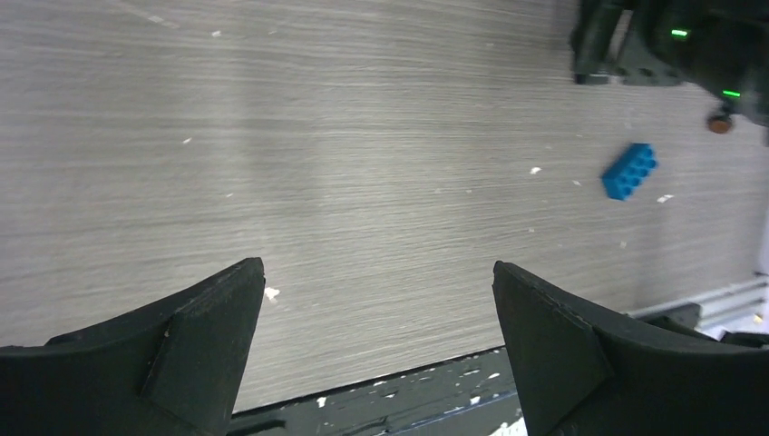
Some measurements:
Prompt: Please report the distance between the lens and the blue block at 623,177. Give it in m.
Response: around 0.431m

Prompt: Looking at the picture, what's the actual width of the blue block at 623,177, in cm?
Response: around 3.7cm

